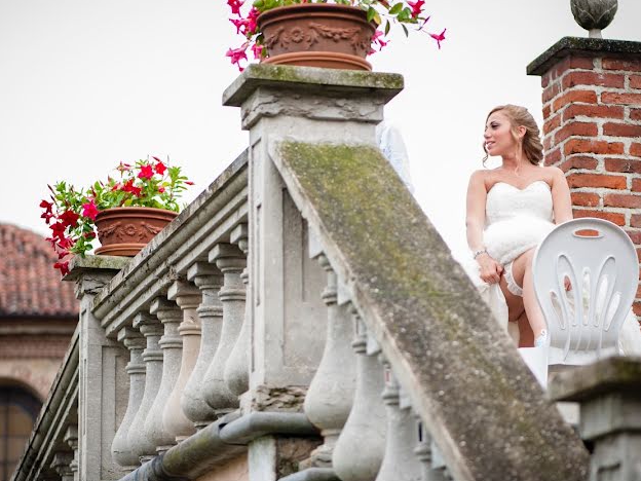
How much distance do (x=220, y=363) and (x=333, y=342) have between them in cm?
172

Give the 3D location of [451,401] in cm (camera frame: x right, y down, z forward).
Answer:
(29, 36, 607)

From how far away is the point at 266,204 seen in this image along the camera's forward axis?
327 inches

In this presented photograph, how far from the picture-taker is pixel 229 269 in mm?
9243

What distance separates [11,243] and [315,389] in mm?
46568

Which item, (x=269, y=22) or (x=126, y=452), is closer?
(x=269, y=22)

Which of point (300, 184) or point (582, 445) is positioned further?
point (300, 184)

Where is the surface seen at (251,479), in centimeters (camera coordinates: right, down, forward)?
(-21, 73, 827)

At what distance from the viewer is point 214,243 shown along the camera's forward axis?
9288 millimetres

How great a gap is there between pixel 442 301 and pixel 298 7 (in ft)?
6.61

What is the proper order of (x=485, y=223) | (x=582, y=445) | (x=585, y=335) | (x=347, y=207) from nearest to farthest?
(x=582, y=445) < (x=347, y=207) < (x=585, y=335) < (x=485, y=223)

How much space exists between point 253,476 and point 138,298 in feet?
10.1

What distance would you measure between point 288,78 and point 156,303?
262 centimetres

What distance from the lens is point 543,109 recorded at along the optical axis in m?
15.2

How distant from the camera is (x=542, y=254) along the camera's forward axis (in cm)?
971

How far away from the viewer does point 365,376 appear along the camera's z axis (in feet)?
23.3

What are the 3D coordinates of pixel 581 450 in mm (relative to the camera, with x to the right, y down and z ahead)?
(551, 443, 5723)

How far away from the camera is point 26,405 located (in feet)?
167

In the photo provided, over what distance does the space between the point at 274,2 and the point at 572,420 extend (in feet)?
5.42

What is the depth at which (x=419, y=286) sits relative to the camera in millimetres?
6834

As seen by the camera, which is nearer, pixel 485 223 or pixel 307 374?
pixel 307 374

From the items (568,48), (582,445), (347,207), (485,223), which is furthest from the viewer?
(568,48)

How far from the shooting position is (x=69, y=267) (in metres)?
12.9
